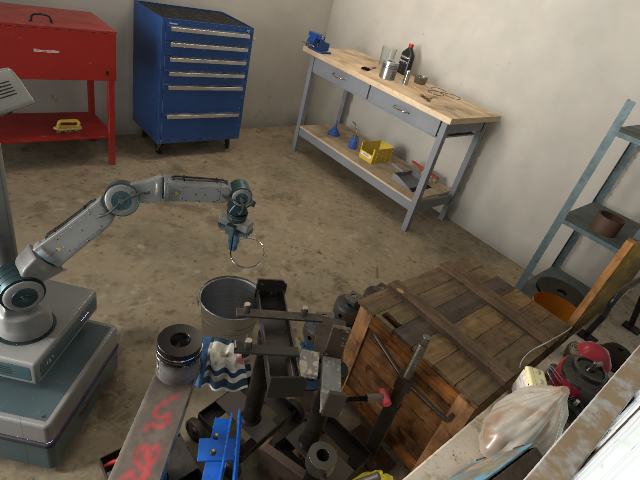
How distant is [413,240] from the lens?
10.513 feet

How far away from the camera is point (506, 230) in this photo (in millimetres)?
3282

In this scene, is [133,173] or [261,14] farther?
[261,14]

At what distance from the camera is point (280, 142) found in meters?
4.146

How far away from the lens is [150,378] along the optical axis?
178.9 cm

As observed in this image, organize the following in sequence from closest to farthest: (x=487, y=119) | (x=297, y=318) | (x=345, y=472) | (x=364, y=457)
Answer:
(x=297, y=318) → (x=345, y=472) → (x=364, y=457) → (x=487, y=119)

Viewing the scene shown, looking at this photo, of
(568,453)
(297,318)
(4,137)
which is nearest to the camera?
(568,453)

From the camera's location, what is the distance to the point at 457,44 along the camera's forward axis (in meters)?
3.275

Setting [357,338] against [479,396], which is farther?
[357,338]

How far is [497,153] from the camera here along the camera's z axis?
3.215 metres

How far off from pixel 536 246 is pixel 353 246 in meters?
1.302

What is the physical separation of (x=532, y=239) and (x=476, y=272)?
4.391ft

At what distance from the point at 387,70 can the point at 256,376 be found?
2493 mm

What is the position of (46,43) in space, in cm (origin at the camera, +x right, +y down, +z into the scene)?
(-149.5, -107.4, 246.4)

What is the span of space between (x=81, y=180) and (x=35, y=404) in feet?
6.126

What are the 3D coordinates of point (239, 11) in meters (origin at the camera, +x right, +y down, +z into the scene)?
(-0.638, -1.811, 3.574)

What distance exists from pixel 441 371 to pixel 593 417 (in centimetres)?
50.9

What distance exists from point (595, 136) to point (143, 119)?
305.1 centimetres

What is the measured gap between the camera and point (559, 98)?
111.82 inches

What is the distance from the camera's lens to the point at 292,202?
3255 millimetres

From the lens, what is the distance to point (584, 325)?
1.952m

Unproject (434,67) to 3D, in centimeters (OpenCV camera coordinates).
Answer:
(87.7, -132.1, 345.2)

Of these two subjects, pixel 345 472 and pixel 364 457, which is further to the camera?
pixel 364 457
